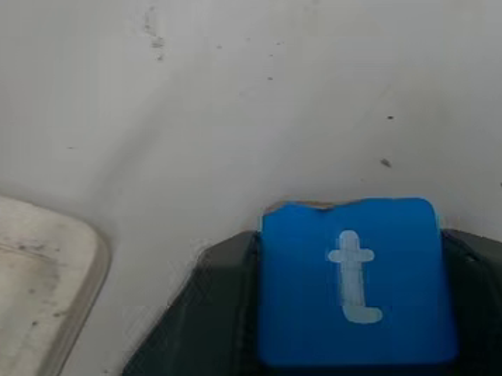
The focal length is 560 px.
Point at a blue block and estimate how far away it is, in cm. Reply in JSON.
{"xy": [353, 295], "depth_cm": 8.8}
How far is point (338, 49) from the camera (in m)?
0.135
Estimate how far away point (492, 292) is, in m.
0.074
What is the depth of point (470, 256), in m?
0.084
